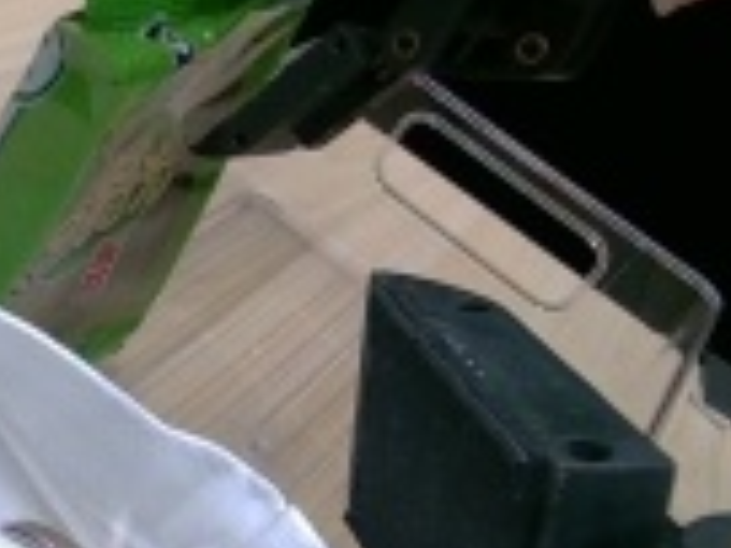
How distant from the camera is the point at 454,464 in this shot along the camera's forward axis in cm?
9.6

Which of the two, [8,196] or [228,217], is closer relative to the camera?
[8,196]

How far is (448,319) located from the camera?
0.109 meters

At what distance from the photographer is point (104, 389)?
17.6 centimetres

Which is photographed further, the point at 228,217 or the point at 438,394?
the point at 228,217

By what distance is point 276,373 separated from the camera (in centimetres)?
39.5

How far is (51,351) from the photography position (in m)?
0.174

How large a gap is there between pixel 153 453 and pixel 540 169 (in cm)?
26.2

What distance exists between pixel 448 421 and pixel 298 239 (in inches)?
14.71

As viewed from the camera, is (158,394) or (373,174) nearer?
(158,394)

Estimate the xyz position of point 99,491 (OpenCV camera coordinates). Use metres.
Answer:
(-0.044, 0.036, 0.189)

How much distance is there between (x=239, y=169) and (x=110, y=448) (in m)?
0.305

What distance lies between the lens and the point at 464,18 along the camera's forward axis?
21.5cm

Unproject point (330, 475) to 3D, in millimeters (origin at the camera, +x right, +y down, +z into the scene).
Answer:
(-11, 63, 370)

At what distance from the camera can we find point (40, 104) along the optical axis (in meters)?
0.204

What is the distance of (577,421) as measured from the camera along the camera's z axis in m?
0.091

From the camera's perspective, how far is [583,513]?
0.281 feet

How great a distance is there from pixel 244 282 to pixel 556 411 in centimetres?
33.6

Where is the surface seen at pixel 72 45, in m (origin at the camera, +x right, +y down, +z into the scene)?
(-0.050, -0.039, 0.197)

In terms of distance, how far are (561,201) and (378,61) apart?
21.0 cm

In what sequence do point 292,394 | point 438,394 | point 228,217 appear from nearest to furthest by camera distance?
point 438,394 → point 292,394 → point 228,217

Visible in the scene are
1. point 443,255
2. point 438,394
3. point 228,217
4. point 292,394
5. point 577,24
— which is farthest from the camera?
point 443,255
